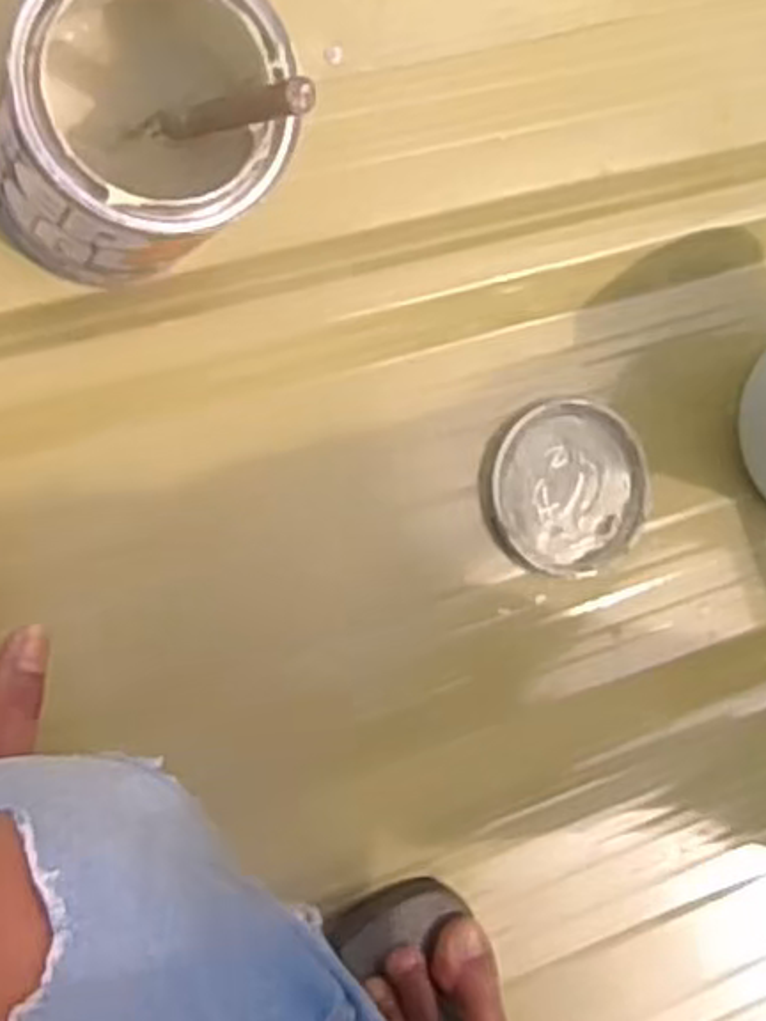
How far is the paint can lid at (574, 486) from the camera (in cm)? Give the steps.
Edges: (564, 396), (564, 577)
Physical size ≈ 9.6 cm
Apparent size = 577 − 396 = 181 px
Focal length ≈ 1160 px
Distance from the camera = focal length × physical size / apparent size = 1160 × 9.6 / 181 = 61.5 cm
